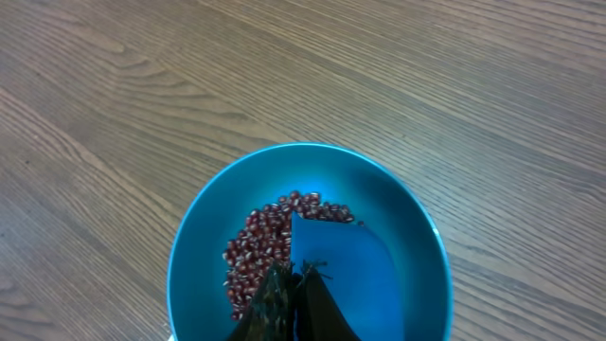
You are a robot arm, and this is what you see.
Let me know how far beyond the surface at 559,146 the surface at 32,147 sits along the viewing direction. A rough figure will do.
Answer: 10 centimeters
